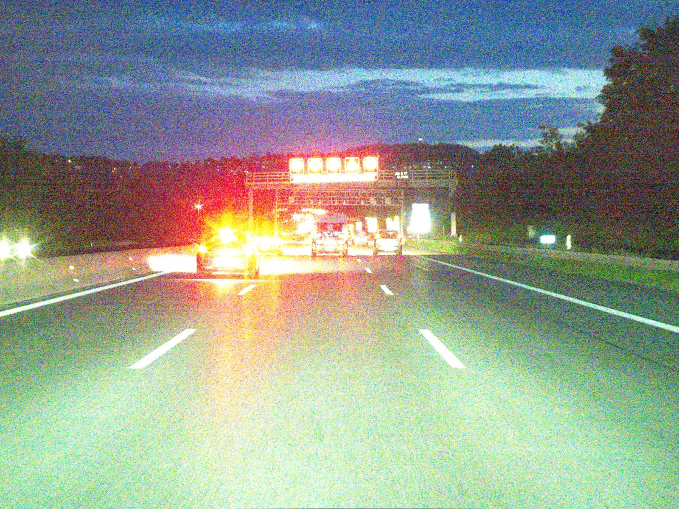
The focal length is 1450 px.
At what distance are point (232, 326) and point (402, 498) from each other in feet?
46.3

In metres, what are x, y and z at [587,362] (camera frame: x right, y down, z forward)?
(2.85, 1.24, 16.72)

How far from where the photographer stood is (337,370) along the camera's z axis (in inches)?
613

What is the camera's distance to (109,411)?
11.9 m

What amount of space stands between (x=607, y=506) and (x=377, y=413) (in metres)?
4.09

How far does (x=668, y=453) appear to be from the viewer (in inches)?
390

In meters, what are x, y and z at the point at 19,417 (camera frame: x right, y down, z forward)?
(-2.55, 1.29, 11.62)

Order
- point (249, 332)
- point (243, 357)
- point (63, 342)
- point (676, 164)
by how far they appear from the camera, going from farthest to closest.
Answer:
1. point (676, 164)
2. point (249, 332)
3. point (63, 342)
4. point (243, 357)

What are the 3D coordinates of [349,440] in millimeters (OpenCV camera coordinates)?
(69, 1335, 10480)

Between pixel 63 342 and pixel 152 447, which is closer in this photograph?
pixel 152 447

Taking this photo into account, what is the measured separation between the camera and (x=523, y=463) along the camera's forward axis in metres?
9.46

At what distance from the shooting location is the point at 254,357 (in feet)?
55.6

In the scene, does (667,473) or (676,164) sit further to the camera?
(676,164)

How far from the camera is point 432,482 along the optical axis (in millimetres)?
8788

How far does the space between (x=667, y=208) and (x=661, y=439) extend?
48714 millimetres

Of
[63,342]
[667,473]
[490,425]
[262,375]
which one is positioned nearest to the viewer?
[667,473]

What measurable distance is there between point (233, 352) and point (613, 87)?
61.6 metres

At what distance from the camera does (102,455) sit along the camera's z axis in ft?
31.8

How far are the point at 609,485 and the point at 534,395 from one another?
15.3ft

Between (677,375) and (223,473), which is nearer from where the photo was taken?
(223,473)

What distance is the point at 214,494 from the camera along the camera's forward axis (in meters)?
8.39

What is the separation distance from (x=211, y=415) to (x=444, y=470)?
3.06 m

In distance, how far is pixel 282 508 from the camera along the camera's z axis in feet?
26.1
